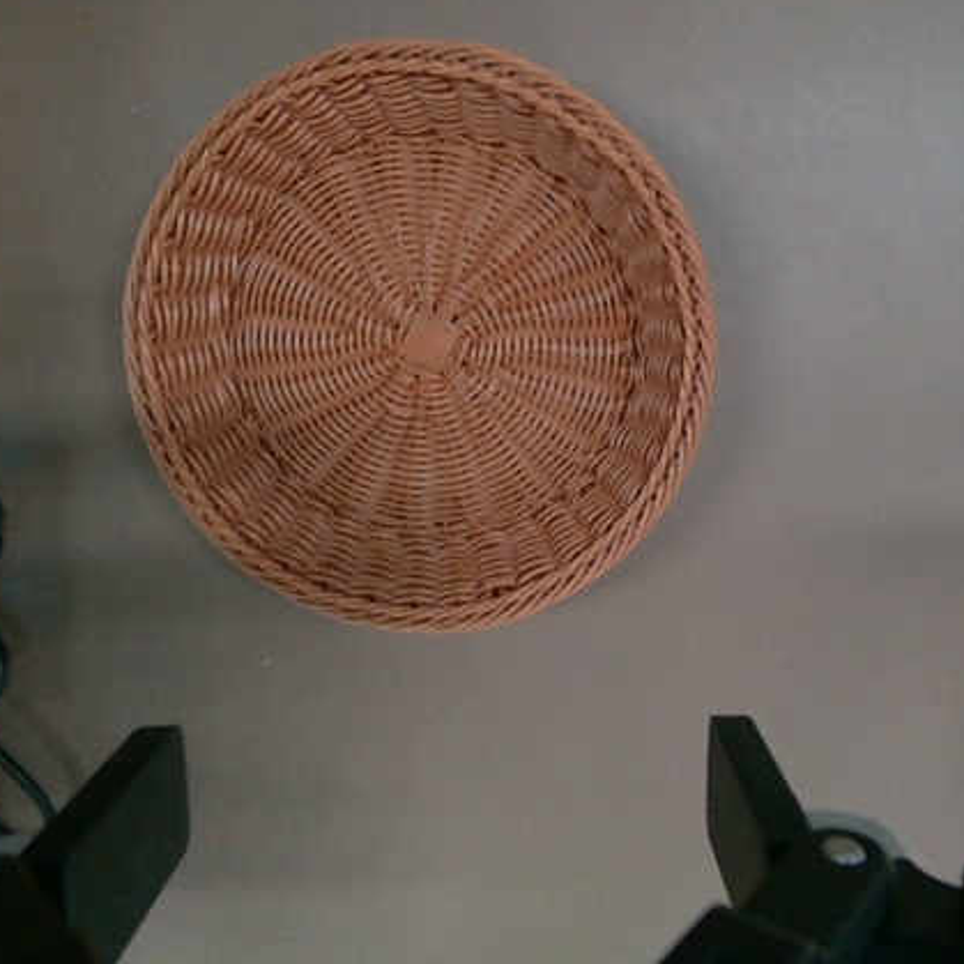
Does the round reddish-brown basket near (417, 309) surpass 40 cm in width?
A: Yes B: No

B

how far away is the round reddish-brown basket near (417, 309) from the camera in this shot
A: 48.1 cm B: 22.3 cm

A

